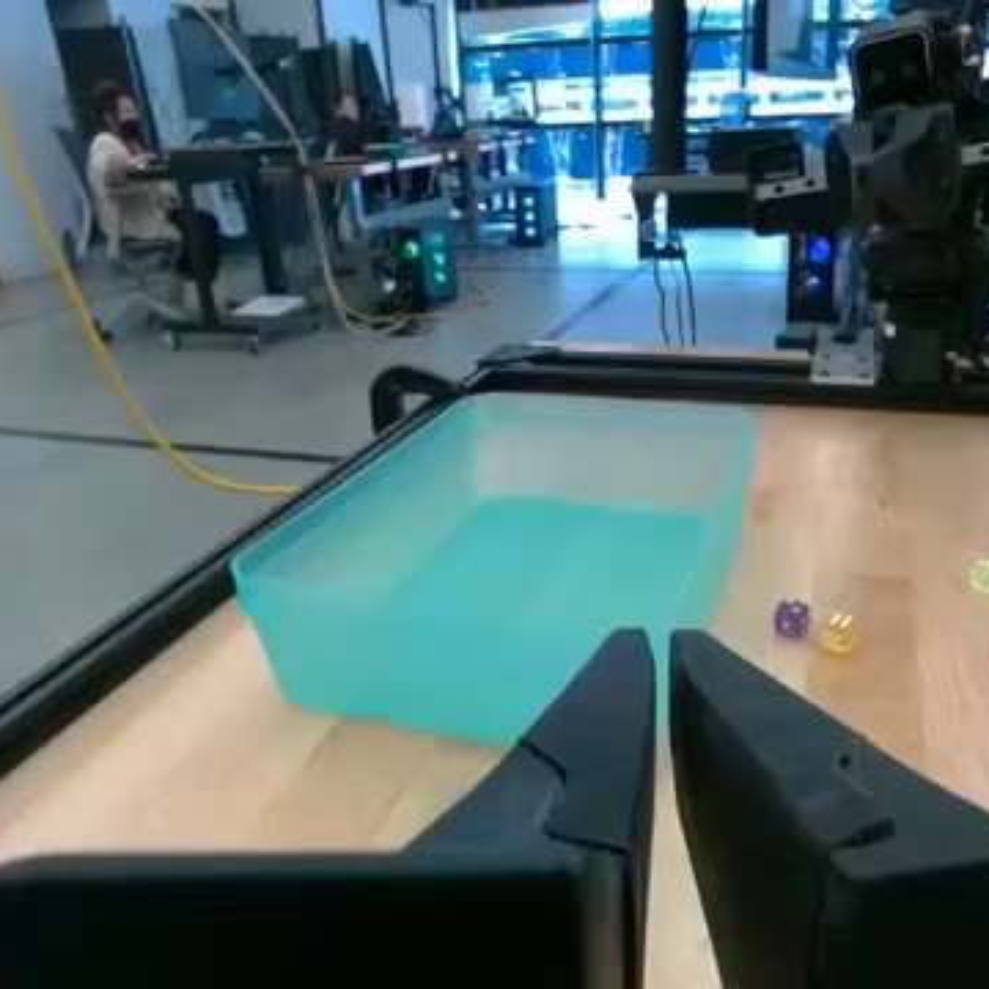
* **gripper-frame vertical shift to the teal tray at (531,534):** Down 14.3 cm.
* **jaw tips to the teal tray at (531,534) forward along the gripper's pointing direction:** 39.8 cm.
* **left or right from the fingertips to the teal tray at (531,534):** Left.
